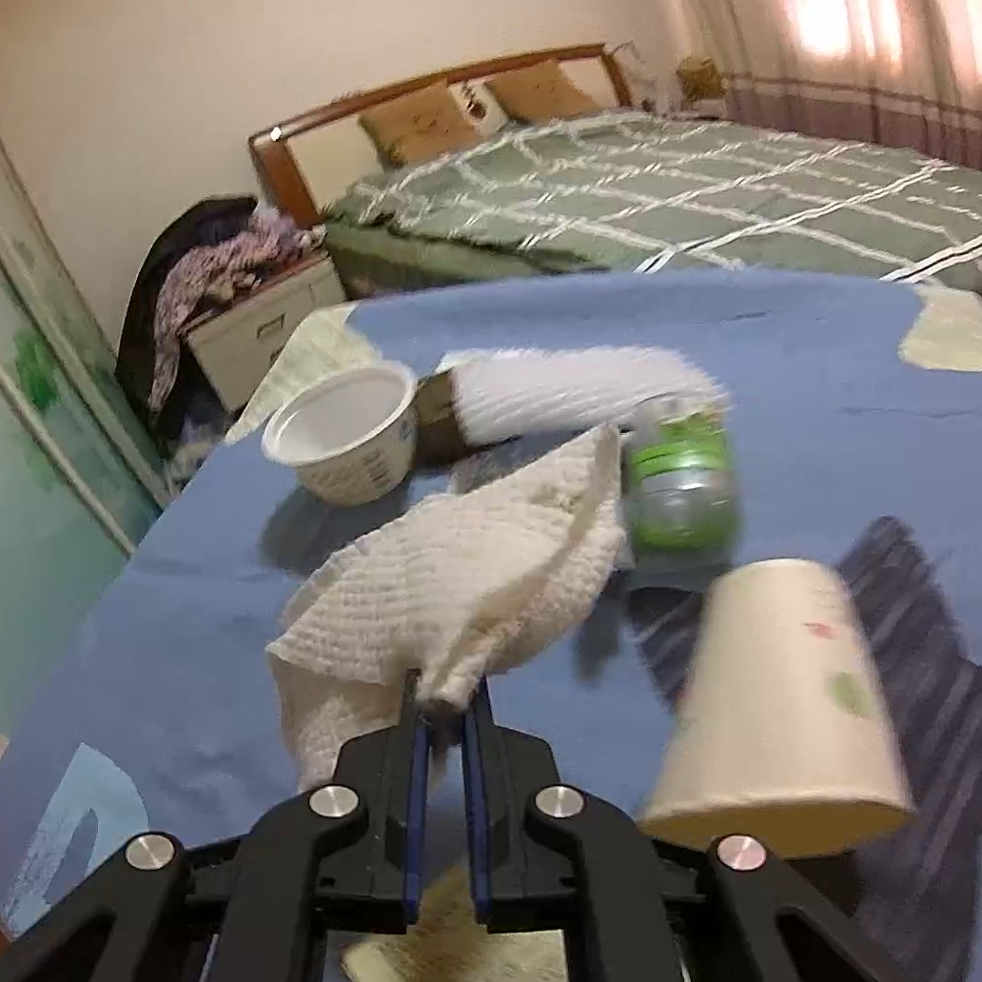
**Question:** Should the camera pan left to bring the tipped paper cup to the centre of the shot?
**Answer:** no

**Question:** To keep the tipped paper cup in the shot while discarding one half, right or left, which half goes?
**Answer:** left

